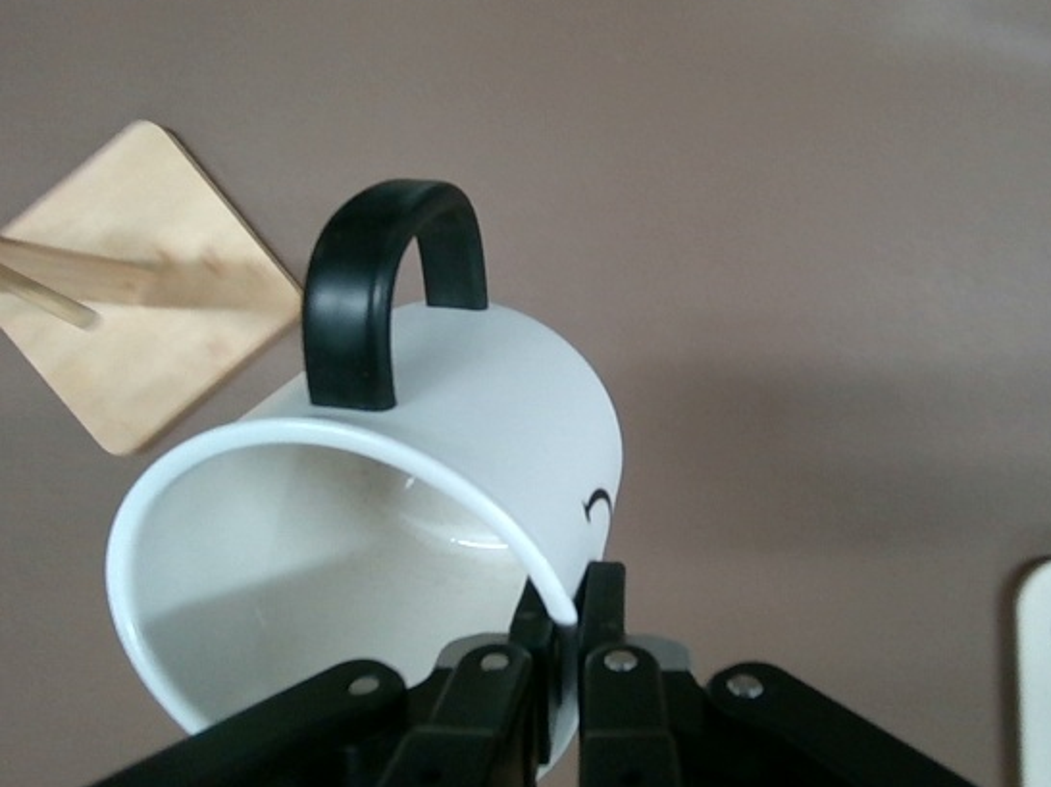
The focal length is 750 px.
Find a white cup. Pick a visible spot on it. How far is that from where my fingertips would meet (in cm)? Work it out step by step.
Where the fingertips would meet: at (575, 630), depth: about 16.4 cm
White cup: at (343, 524), depth: about 20.1 cm
Ahead = object depth - fingertip depth = 20.1 - 16.4 = 3.7 cm
Right of the fingertips: about -6.5 cm
Down from the fingertips: about -1.5 cm
Distance = sqrt(ahead^2 + right^2 + down^2) = sqrt(3.7^2 + (-6.5)^2 + (-1.5)^2) = 7.6 cm
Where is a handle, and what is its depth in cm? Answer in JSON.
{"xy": [360, 245], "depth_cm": 13.3}
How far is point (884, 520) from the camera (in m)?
0.493
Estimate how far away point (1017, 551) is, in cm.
49.4
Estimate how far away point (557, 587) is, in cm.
13.4
